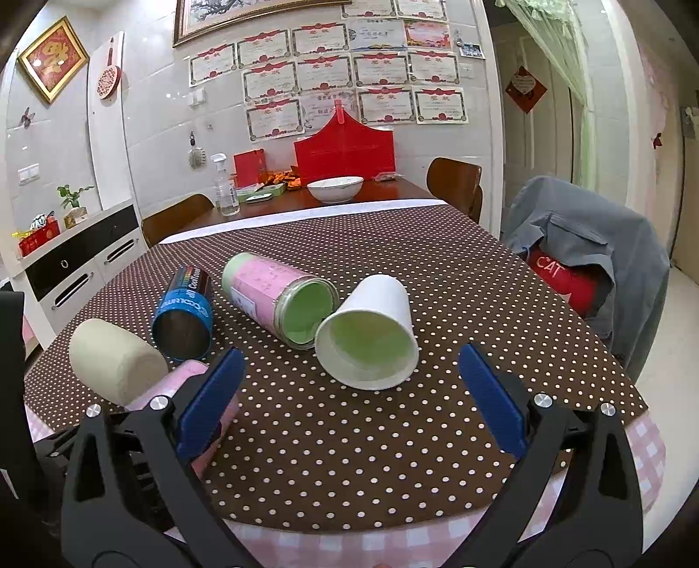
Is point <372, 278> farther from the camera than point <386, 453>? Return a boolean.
true
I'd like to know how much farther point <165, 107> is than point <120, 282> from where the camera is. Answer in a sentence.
In this image, point <165, 107> is behind point <120, 282> by roughly 559 mm.
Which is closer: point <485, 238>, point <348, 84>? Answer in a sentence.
From the camera's viewpoint, the closer of point <485, 238> and point <348, 84> is point <485, 238>.
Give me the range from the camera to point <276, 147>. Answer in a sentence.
The depth at point <276, 147> is 1178 mm.
